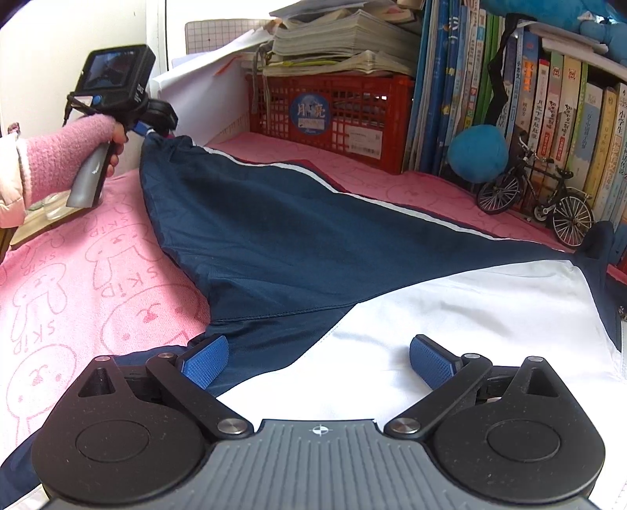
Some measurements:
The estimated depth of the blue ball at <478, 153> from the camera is 28 cm.
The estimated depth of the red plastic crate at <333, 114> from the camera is 42 cm.
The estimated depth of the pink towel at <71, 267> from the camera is 21 cm.
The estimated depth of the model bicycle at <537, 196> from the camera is 28 cm.
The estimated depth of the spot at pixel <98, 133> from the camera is 20 cm.
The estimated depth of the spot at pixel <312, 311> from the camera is 16 cm.
